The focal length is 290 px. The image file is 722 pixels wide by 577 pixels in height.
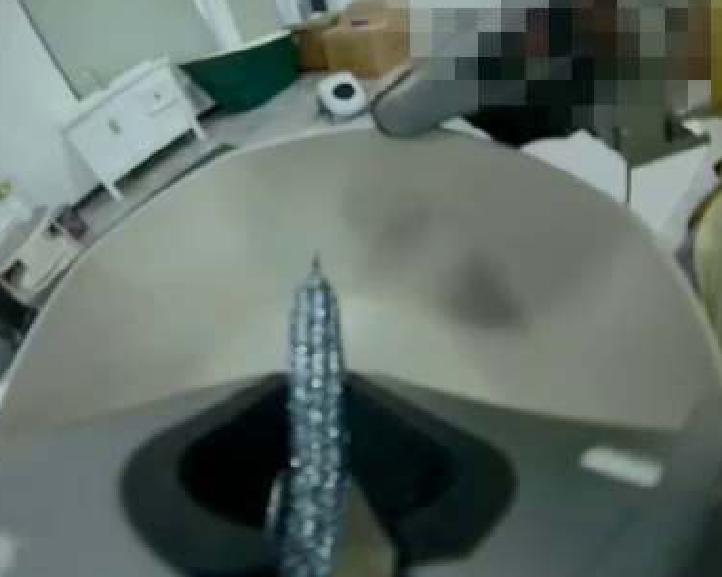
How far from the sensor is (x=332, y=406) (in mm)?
99

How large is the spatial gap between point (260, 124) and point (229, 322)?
8.068ft

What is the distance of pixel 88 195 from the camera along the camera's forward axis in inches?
71.40

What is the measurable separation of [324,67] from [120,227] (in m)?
3.385

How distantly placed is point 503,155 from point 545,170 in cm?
2.2

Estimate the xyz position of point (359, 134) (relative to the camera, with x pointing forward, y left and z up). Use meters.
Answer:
(0.153, -0.001, 0.090)

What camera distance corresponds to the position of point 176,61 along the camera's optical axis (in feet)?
6.167

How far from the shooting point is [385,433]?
3.21 inches

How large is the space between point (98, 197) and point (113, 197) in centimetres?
29.3

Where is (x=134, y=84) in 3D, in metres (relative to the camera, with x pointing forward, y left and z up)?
(1.399, 1.710, 1.521)

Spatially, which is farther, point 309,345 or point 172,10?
point 172,10

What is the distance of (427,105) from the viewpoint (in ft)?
0.395

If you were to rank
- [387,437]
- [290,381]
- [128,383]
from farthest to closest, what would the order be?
[128,383]
[290,381]
[387,437]

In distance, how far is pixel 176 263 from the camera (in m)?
0.168

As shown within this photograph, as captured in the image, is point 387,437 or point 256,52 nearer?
point 387,437

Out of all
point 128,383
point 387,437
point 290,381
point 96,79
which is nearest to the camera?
point 387,437

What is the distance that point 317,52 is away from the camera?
239.9 cm

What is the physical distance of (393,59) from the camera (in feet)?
7.269

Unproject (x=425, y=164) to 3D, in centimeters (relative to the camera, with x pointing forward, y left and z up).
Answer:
(15.3, -3.9, 6.9)

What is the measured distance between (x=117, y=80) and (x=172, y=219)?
9.566 ft

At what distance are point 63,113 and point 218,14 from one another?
73.02 inches

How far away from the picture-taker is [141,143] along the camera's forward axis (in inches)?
67.15

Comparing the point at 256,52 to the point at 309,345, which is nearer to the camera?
the point at 309,345
